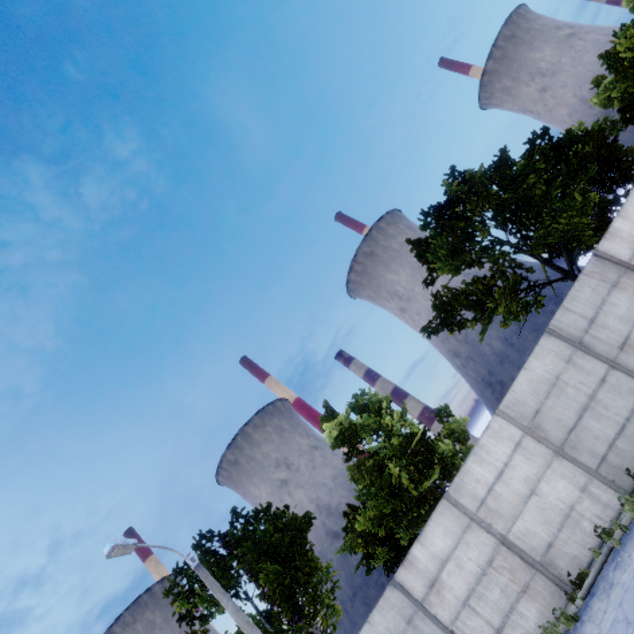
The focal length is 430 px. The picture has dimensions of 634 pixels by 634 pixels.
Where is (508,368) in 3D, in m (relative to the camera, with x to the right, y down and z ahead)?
(34.94, 8.95, 78.81)

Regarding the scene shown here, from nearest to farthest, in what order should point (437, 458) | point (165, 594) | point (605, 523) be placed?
1. point (605, 523)
2. point (437, 458)
3. point (165, 594)

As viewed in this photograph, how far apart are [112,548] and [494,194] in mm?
17159

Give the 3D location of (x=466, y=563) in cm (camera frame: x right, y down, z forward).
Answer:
(424, 683, 1269)

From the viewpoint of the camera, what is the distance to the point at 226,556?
56.2ft

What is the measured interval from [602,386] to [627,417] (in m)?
0.95

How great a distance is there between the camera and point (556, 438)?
1246cm

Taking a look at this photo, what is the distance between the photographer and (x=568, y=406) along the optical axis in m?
12.5

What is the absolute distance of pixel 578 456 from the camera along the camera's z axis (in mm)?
12205

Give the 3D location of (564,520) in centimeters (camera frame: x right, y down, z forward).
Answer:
(671, 540, 1206)

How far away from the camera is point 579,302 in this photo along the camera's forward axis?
13.0m

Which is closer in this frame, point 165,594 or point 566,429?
point 566,429

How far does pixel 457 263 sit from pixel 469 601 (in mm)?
11179

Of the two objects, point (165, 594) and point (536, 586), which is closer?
point (536, 586)

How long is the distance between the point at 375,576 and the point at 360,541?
6969 centimetres

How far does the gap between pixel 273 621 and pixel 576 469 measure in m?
14.8

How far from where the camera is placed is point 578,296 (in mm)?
13076

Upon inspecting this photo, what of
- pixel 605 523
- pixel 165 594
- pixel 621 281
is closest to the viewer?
pixel 605 523

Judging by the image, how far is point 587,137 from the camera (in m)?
18.7

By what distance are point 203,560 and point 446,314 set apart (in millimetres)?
13422

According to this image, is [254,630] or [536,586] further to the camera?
[254,630]

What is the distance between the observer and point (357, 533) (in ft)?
58.0

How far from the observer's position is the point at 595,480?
12.0 metres
